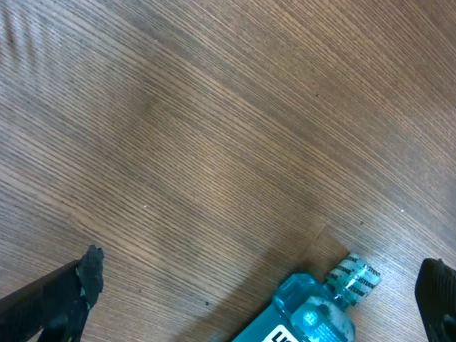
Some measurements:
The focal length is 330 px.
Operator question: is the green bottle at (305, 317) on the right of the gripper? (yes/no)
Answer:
yes
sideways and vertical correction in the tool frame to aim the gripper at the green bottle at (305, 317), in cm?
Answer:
The gripper should go 3.8 cm to the right and 13.5 cm down.
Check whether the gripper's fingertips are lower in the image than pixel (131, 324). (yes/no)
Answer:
No.
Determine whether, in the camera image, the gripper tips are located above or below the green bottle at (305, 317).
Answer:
In the camera image, the gripper tips are above the green bottle at (305, 317).
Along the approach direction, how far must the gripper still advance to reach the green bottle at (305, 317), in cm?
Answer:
9.3 cm more.
